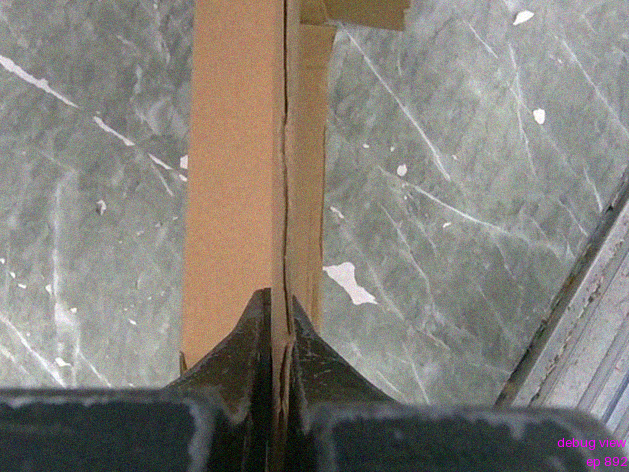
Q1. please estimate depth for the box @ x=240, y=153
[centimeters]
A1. 23.6 cm

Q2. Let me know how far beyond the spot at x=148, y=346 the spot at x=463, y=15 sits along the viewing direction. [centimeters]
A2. 5.2 cm

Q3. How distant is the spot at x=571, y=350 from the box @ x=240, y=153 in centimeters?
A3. 26.0 cm

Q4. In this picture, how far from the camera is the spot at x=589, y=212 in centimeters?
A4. 35.1 cm

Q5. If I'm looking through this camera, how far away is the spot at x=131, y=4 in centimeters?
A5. 31.5 cm

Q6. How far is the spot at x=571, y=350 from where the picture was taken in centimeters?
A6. 33.9 cm

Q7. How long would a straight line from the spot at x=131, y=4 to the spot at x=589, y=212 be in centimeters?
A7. 33.8 cm

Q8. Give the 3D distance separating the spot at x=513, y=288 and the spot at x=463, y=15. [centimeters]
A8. 19.0 cm

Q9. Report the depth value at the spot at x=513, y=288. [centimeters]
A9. 33.7 cm

